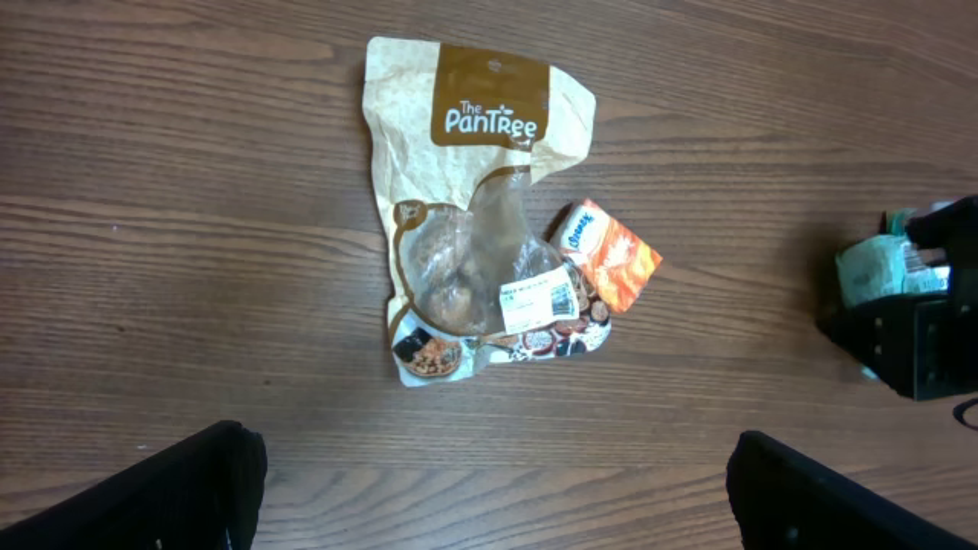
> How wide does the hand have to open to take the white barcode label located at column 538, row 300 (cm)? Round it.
3
